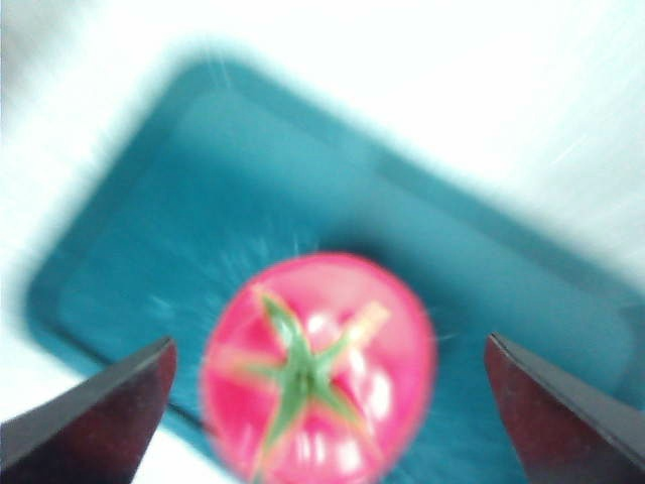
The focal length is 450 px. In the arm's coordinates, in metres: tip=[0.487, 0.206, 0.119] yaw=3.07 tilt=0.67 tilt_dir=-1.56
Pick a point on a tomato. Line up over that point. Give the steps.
Tomato: at (316, 367)
Spot straight below the gripper: (336, 352)
Gap right in the picture ≈ -0.007 m
Gap up in the picture ≈ -0.004 m
Picture right, in the arm's axes = (cos(yaw), sin(yaw)) = (cos(3.07), sin(3.07)) = (-0.997, 0.072)
Picture up, in the arm's axes = (-sin(yaw), cos(yaw)) = (-0.072, -0.997)
Move = gap right * picture right + gap up * picture up = -0.007 * (-0.997, 0.072) + (-0.004) * (-0.072, -0.997) = (0.007, 0.003) m
Goal = tip + move = (0.487, 0.206) + (0.007, 0.003) = (0.494, 0.209) m
Length of the move = sqrt(0.007^2 + 0.003^2) = 0.008 m
Lined up to begin with (within 0.02 m)? 0.008 < 0.02, so yes
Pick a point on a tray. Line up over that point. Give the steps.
Tray: at (151, 252)
Spot straight below the gripper: (336, 352)
Gap right in the picture ≈ -0.087 m
Gap up in the picture ≈ 0.046 m
Picture right, in the arm's axes = (cos(yaw), sin(yaw)) = (cos(3.07), sin(3.07)) = (-0.997, 0.072)
Picture up, in the arm's axes = (-sin(yaw), cos(yaw)) = (-0.072, -0.997)
Move = gap right * picture right + gap up * picture up = -0.087 * (-0.997, 0.072) + 0.046 * (-0.072, -0.997) = (0.083, -0.052) m
Goal = tip + move = (0.487, 0.206) + (0.083, -0.052) = (0.570, 0.154) m
Length of the move = sqrt(0.083^2 + (-0.052)^2) = 0.098 m
Lined up to begin with (within 0.02 m)? 0.098 >= 0.02, so no
